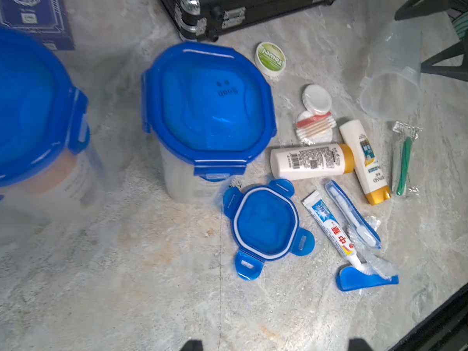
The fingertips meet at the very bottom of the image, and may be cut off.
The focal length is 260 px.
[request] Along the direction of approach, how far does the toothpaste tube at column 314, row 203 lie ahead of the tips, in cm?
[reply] 24.8 cm.
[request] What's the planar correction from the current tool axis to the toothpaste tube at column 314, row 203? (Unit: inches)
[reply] 2.2 in to the right, then 2.9 in down.
